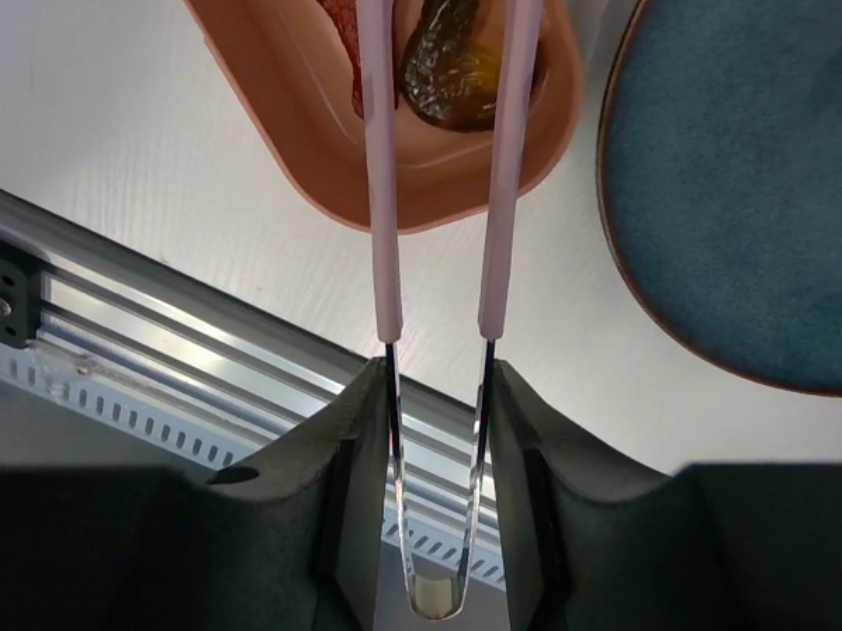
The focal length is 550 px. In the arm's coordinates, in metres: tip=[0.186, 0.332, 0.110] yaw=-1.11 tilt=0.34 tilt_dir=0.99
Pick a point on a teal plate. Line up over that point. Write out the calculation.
Teal plate: pixel (744, 132)
Spot straight below the gripper: (483, 216)
Offset right in the picture ≈ 0.089 m
Offset up in the picture ≈ 0.043 m
Picture right, in the arm's axes = (cos(yaw), sin(yaw)) = (cos(-1.11), sin(-1.11)) = (0.445, -0.896)
Picture up, in the arm's axes = (-sin(yaw), cos(yaw)) = (0.896, 0.445)
Move = offset right × picture right + offset up × picture up = 0.089 × (0.445, -0.896) + 0.043 × (0.896, 0.445) = (0.078, -0.061) m
Goal = tip + move = (0.186, 0.332) + (0.078, -0.061) = (0.264, 0.271) m
Length of the move = √(0.078² + (-0.061)²) = 0.099 m
Lined up already (within 0.02 m)? 0.099 ≥ 0.02, so no
